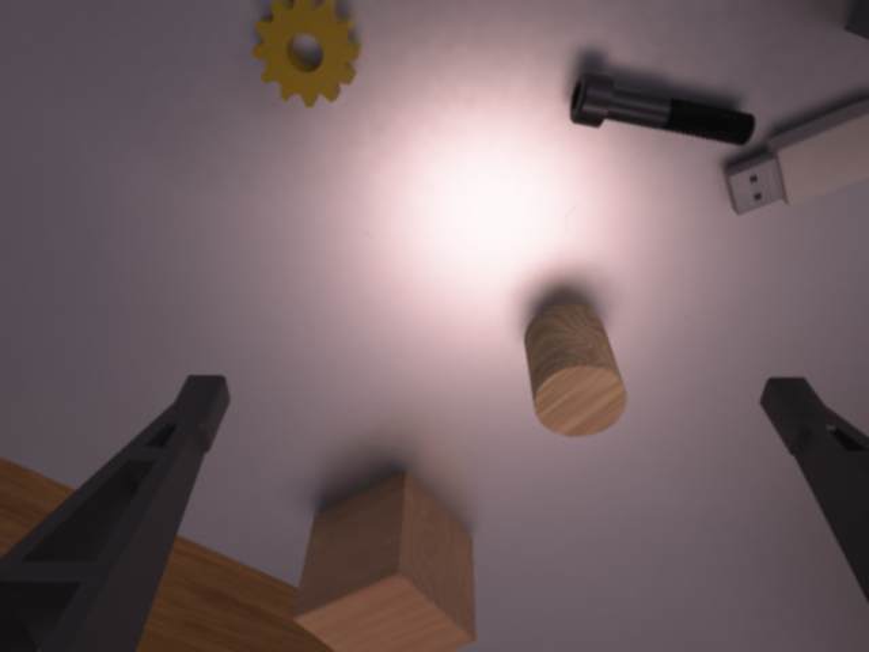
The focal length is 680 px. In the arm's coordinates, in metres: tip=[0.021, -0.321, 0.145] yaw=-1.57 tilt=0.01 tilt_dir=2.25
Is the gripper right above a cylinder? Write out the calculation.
Cylinder: pixel (573, 371)
Going straight down, the gripper lands at: (481, 238)
Error right in the picture ≈ 0.024 m
Error up in the picture ≈ -0.023 m
Picture right, in the arm's axes = (cos(yaw), sin(yaw)) = (cos(-1.57), sin(-1.57)) = (0.001, -1.000)
Picture up, in the arm's axes = (-sin(yaw), cos(yaw)) = (1.000, 0.001)
Move = error right × picture right + error up × picture up = 0.024 × (0.001, -1.000) + (-0.023) × (1.000, 0.001) = (-0.023, -0.024) m
Goal = tip + move = (0.021, -0.321) + (-0.023, -0.024) = (-0.002, -0.345) m
Distance to move = √((-0.023)² + (-0.024)²) = 0.033 m
Lined up (within 0.02 m)? 0.033 ≥ 0.02, so no
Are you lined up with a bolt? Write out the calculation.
Bolt: pixel (655, 112)
Going straight down, the gripper lands at: (481, 238)
Error right in the picture ≈ 0.039 m
Error up in the picture ≈ 0.038 m
Picture right, in the arm's axes = (cos(yaw), sin(yaw)) = (cos(-1.57), sin(-1.57)) = (0.001, -1.000)
Picture up, in the arm's axes = (-sin(yaw), cos(yaw)) = (1.000, 0.001)
Move = error right × picture right + error up × picture up = 0.039 × (0.001, -1.000) + 0.038 × (1.000, 0.001) = (0.038, -0.039) m
Goal = tip + move = (0.021, -0.321) + (0.038, -0.039) = (0.059, -0.360) m
Distance to move = √(0.038² + (-0.039)²) = 0.054 m
Lined up (within 0.02 m)? 0.054 ≥ 0.02, so no
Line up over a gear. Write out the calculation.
Gear: pixel (288, 63)
Going straight down, the gripper lands at: (481, 238)
Error right in the picture ≈ -0.047 m
Error up in the picture ≈ 0.048 m
Picture right, in the arm's axes = (cos(yaw), sin(yaw)) = (cos(-1.57), sin(-1.57)) = (0.001, -1.000)
Picture up, in the arm's axes = (-sin(yaw), cos(yaw)) = (1.000, 0.001)
Move = error right × picture right + error up × picture up = -0.047 × (0.001, -1.000) + 0.048 × (1.000, 0.001) = (0.048, 0.047) m
Goal = tip + move = (0.021, -0.321) + (0.048, 0.047) = (0.069, -0.274) m
Distance to move = √(0.048² + 0.047²) = 0.067 m
Lined up before the move (within 0.02 m)? 0.067 ≥ 0.02, so no
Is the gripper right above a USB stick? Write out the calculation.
USB stick: pixel (804, 162)
Going straight down, the gripper lands at: (481, 238)
Error right in the picture ≈ 0.079 m
Error up in the picture ≈ 0.025 m
Picture right, in the arm's axes = (cos(yaw), sin(yaw)) = (cos(-1.57), sin(-1.57)) = (0.001, -1.000)
Picture up, in the arm's axes = (-sin(yaw), cos(yaw)) = (1.000, 0.001)
Move = error right × picture right + error up × picture up = 0.079 × (0.001, -1.000) + 0.025 × (1.000, 0.001) = (0.025, -0.079) m
Goal = tip + move = (0.021, -0.321) + (0.025, -0.079) = (0.046, -0.400) m
Distance to move = √(0.025² + (-0.079)²) = 0.083 m
Lined up (within 0.02 m)? 0.083 ≥ 0.02, so no
